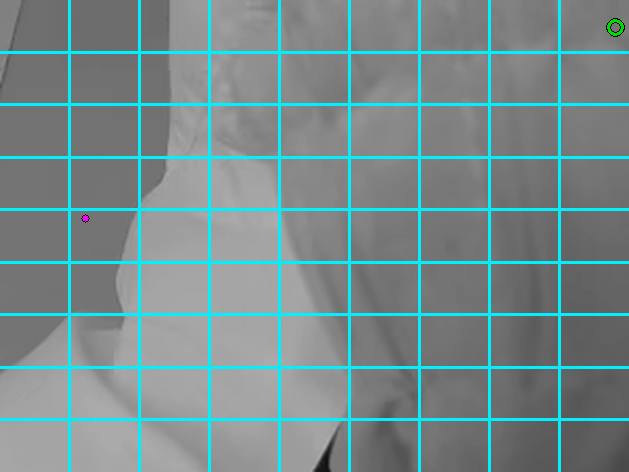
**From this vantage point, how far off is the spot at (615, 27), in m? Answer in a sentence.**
Judging by eye, the spot at (615, 27) is 0.068 m from the camera.

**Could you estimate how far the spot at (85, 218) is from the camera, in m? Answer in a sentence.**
Looking through the camera, the spot at (85, 218) is about 0.285 m away.

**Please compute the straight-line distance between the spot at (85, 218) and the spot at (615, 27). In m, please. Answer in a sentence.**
The distance separating the spot at (85, 218) and the spot at (615, 27) is roughly 0.240 m.

